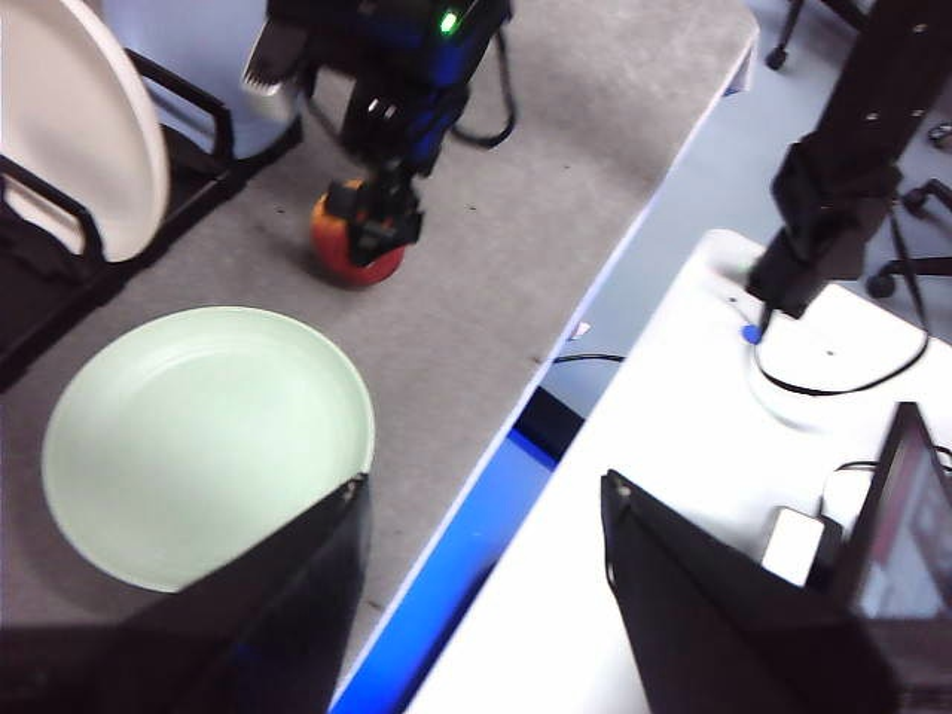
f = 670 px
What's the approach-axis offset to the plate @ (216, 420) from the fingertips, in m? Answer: 0.32 metres.
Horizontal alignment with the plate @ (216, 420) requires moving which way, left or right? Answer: Left.
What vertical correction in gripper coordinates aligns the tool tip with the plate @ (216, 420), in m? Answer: Down by 0.13 metres.
